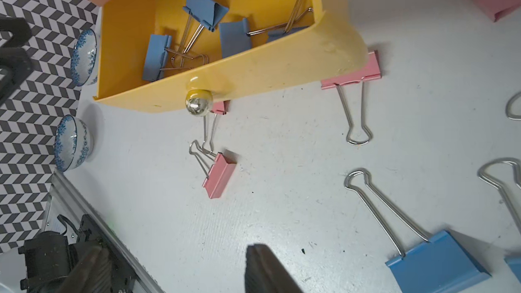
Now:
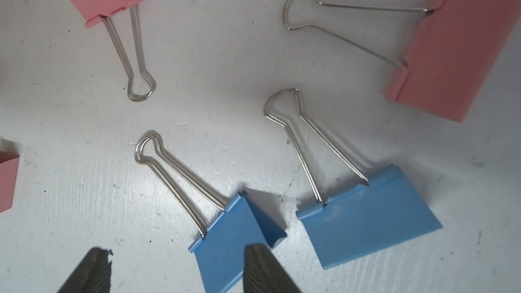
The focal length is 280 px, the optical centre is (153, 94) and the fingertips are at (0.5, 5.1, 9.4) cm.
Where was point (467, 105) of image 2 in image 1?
out of view
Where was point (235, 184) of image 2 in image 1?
[438, 224]
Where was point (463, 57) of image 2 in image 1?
out of view
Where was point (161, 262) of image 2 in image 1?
[351, 270]
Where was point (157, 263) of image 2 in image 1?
[347, 270]
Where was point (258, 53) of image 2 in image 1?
[478, 130]
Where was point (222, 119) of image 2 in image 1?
[434, 172]
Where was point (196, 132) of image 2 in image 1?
[406, 177]
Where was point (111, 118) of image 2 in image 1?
[326, 152]
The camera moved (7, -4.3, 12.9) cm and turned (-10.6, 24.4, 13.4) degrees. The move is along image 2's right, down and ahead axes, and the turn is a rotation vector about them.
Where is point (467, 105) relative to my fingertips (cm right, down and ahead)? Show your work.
Match in image 1: out of view, so can't triangulate
Depth ≈ 10.7 cm
Right of the camera = (x − centre x) × depth / focal length = (467 − 153) × 10.7 / 280 = 12.0 cm
Down from the camera = (y − centre y) × depth / focal length = (105 − 94) × 10.7 / 280 = 0.4 cm
From the fingertips = (right, down, depth) − fingertips = (12.0, 0.4, 10.7) − (0.5, 5.1, 9.4) = (11.5, -4.7, 1.3) cm
Is that point where the fingertips would close? no
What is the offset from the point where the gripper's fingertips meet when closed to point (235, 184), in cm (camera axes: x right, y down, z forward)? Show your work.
Match in image 1: (438, 224)
Lens distortion: small
With the camera's turn undone = (438, 224) rotated by (10.6, -24.4, -13.4) degrees = (265, 104)
Disparity in y = 104 − 184 = -80 px
Pixels from centre = 104 − 94 = 10 px
Depth = (focal length × move down − pixels from centre × move ahead) / disparity = (280 × (-4.3) − 10 × 12.9) / (-80) = (-1204 − 129) / (-80) = -1333 / (-80) = 16.7 cm
Right of the camera ≈ 4.8 cm
Down from the camera ≈ 5.0 cm
From the fingertips = (right, down, depth) − fingertips = (4.8, 5.0, 16.7) − (0.5, 5.1, 9.4) = (4.3, -0.1, 7.3) cm
Is that point where the fingertips would close? no
